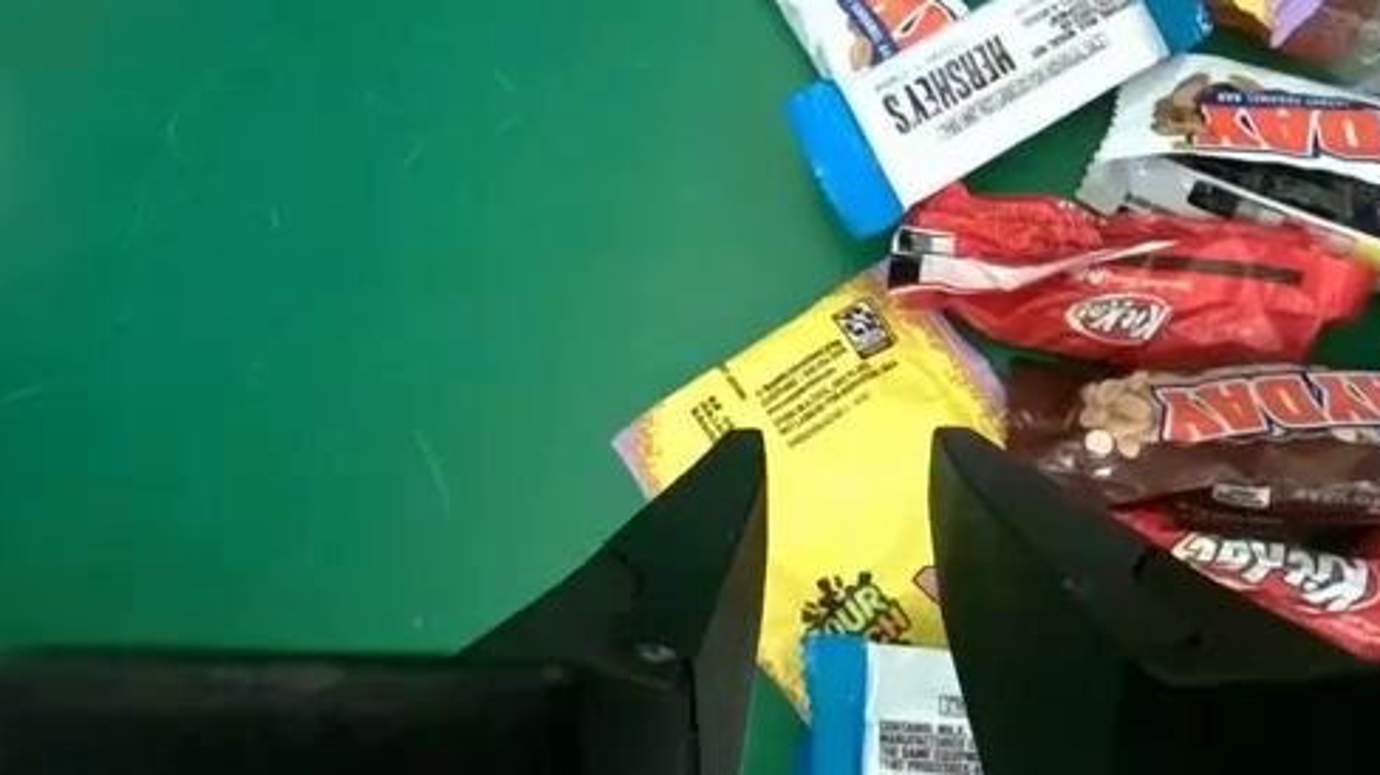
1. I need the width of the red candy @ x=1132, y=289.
That'd be about 30 millimetres.
